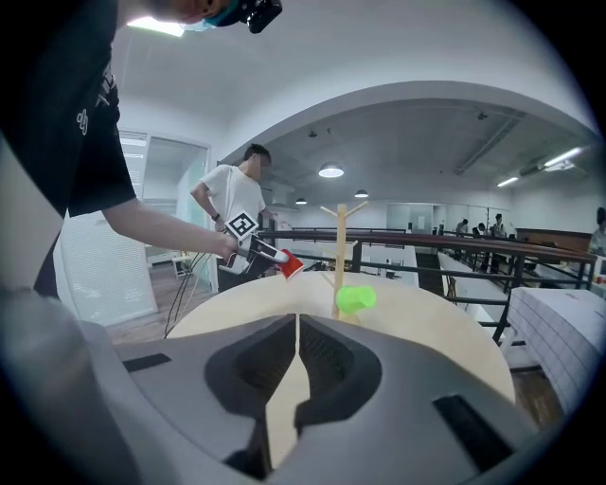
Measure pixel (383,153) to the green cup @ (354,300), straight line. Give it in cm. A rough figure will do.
467
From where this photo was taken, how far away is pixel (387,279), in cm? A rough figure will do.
69
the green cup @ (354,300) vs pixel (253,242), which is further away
pixel (253,242)
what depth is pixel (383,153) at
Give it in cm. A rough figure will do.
337
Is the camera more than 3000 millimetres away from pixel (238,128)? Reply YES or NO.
NO
